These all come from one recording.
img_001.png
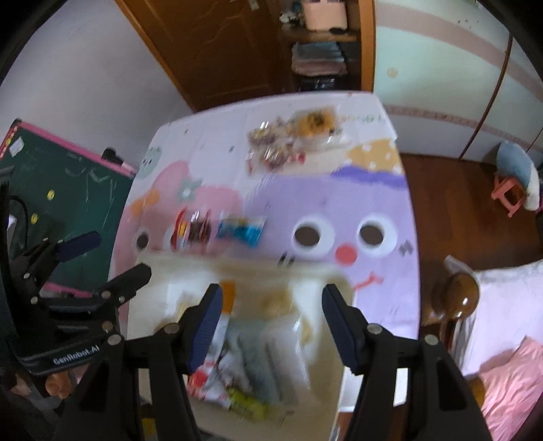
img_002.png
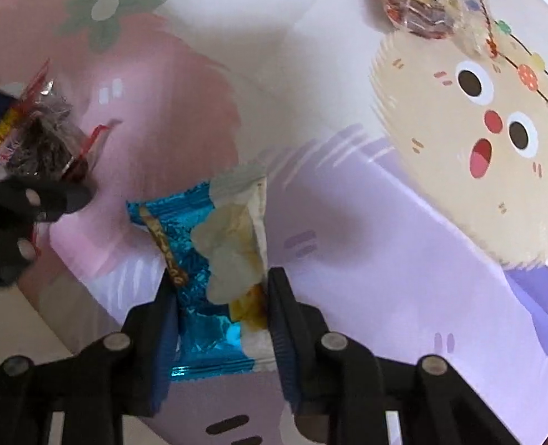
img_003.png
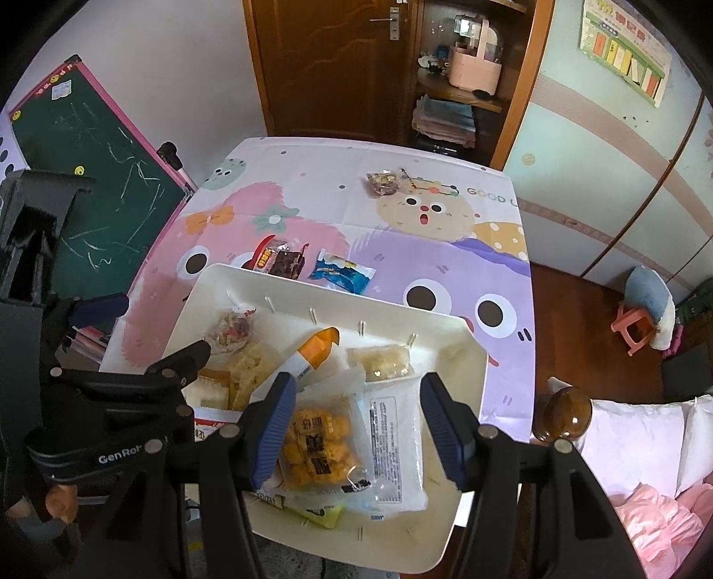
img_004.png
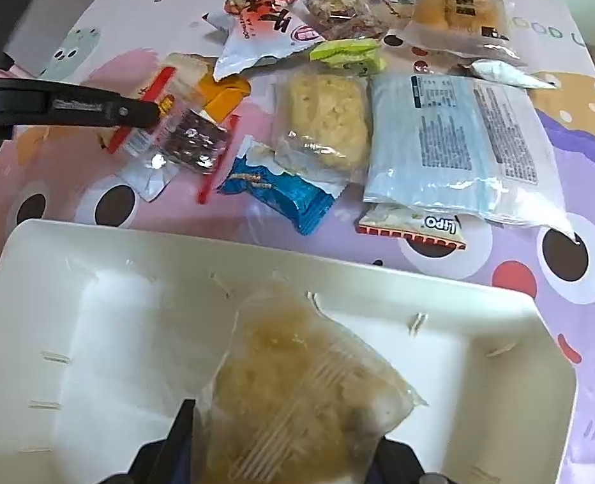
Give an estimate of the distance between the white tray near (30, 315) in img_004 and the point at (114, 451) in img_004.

About 11.2 centimeters

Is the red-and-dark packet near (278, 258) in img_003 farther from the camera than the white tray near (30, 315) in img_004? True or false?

True

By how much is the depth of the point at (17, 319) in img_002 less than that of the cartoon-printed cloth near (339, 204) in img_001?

17.6 centimeters

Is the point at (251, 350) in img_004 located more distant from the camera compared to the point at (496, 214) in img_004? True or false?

False

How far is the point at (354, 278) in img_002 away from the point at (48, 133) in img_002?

About 16.2 centimeters

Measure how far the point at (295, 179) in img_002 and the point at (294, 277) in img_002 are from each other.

About 4.5 centimeters

